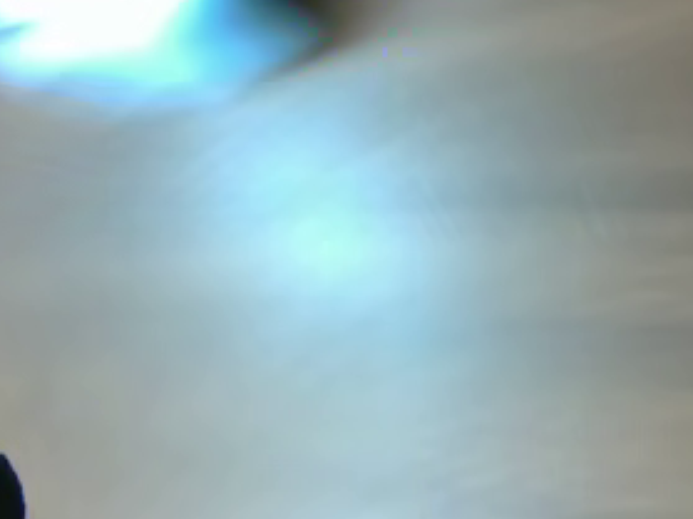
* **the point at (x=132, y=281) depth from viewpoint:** 36.2 cm
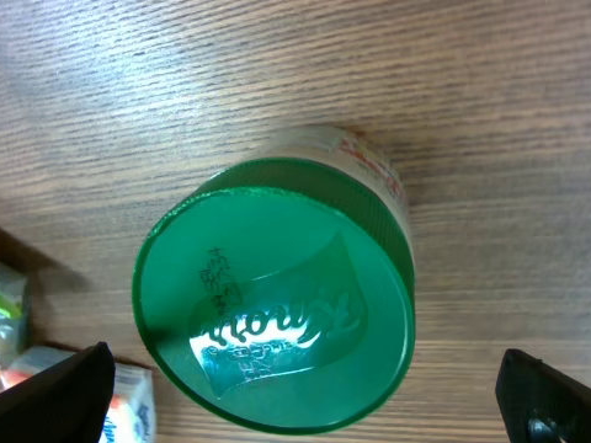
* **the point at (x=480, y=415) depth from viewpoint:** 18.7 cm
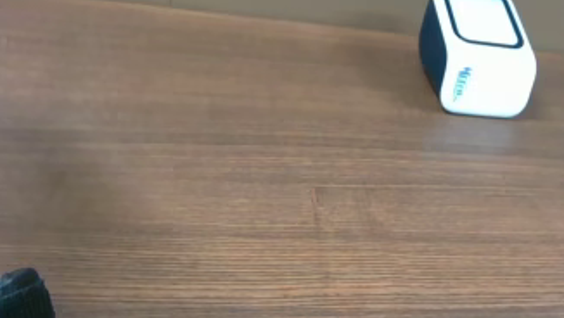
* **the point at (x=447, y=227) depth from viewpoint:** 38.5 cm
